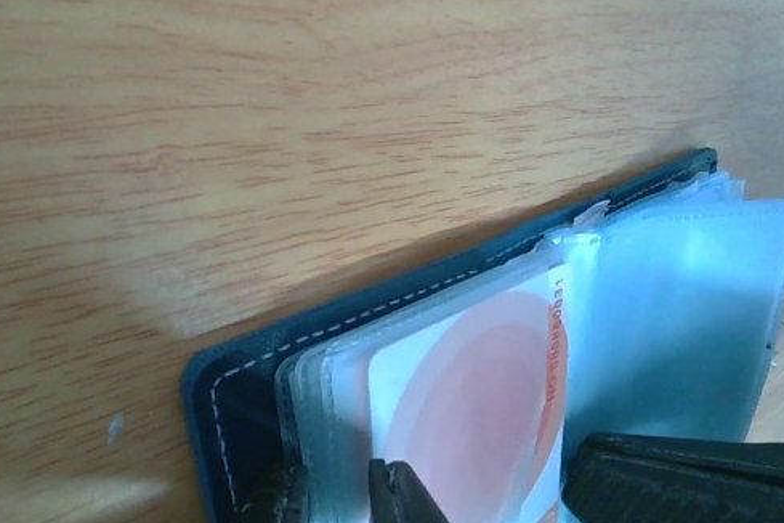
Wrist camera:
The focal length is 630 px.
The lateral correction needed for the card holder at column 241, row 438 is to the left.
